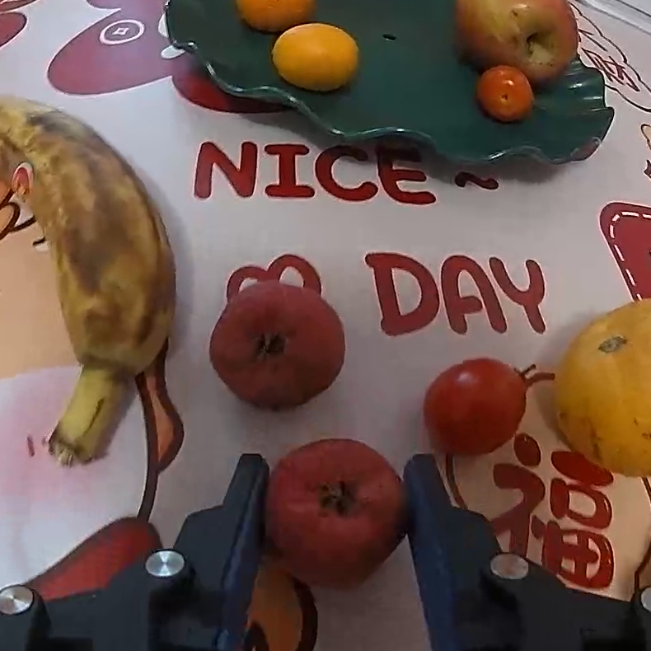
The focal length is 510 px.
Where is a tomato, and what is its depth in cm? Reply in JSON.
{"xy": [475, 400], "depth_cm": 12.7}
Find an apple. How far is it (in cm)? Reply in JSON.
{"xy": [512, 20], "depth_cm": 20.0}
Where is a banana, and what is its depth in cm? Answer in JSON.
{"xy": [105, 231], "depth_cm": 12.2}
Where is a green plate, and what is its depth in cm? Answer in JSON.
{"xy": [411, 86], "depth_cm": 21.9}
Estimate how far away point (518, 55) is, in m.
0.213
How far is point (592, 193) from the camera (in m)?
0.218
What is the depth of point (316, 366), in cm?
12.3
